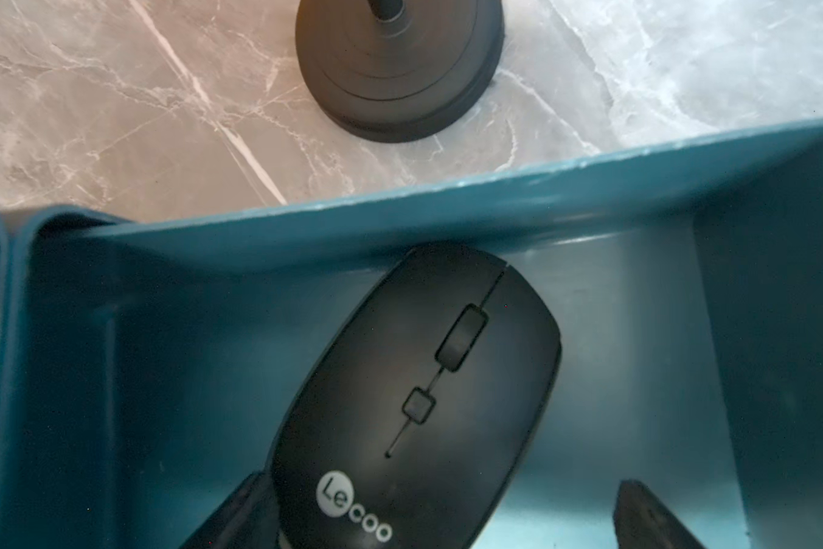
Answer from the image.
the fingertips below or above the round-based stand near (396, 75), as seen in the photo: below
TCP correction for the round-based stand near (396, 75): 3.6 cm to the left / 7.8 cm up
